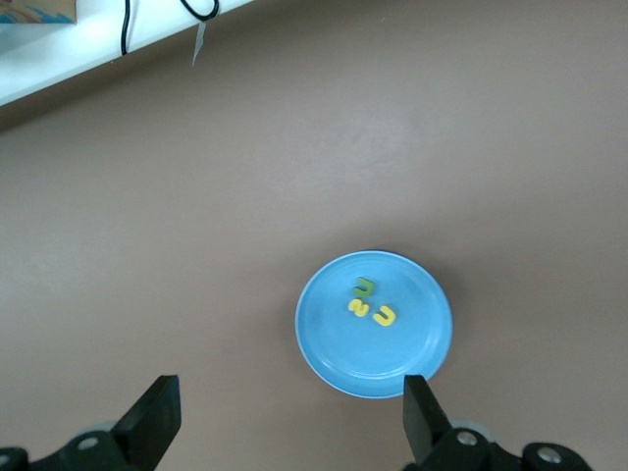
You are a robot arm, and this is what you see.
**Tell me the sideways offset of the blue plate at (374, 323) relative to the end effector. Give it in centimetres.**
Approximately 8.5 cm to the right.

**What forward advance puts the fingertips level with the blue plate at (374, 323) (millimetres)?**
332 mm more.

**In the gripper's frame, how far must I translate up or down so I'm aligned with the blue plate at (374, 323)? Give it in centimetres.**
It's 7.7 cm down in the gripper's frame.

